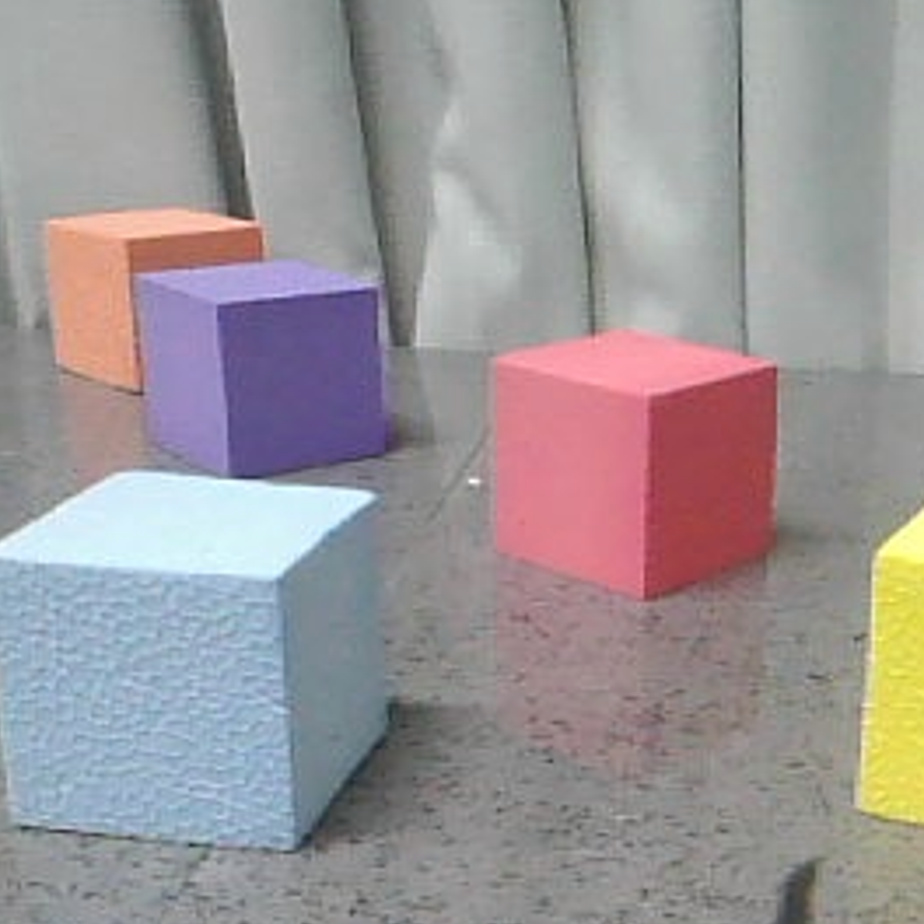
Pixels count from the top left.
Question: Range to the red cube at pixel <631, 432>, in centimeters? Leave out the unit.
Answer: 47.3

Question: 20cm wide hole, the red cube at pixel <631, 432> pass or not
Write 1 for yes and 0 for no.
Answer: 1

